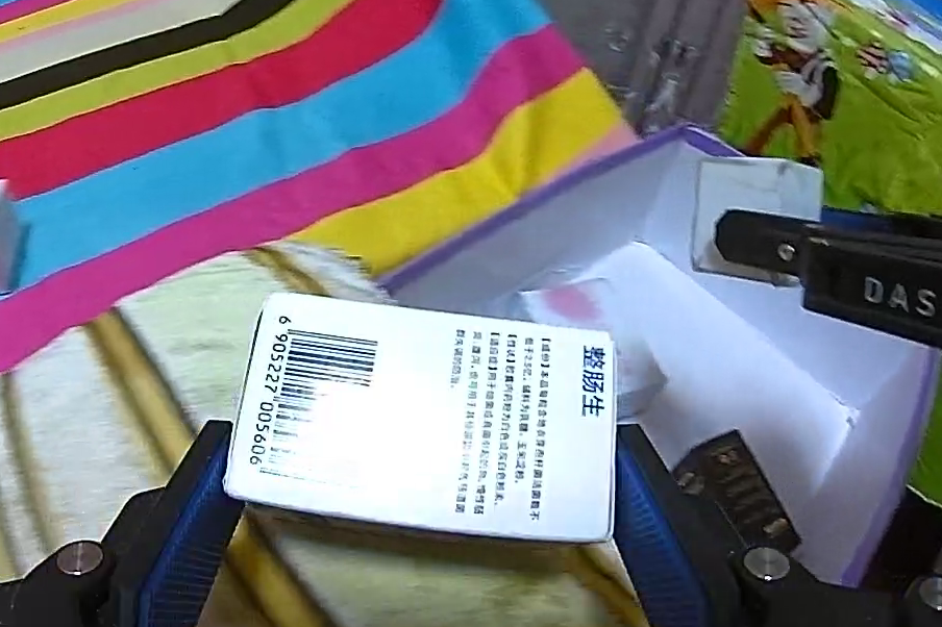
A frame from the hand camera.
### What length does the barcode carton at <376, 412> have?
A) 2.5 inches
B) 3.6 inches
A

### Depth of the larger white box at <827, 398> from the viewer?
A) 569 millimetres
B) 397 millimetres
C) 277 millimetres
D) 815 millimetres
B

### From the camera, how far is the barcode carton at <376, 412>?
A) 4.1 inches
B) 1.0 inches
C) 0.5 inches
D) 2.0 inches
A

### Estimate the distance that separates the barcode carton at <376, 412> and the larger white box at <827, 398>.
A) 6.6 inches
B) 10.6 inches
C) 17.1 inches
C

